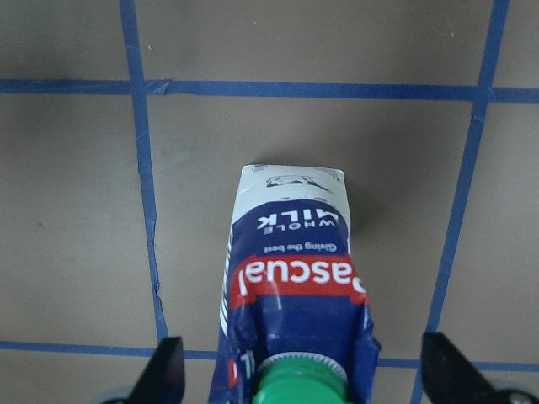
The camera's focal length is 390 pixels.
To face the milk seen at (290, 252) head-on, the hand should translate 0.005 m left and 0.041 m up.
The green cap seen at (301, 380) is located 0.041 m from the end effector's fingertips.
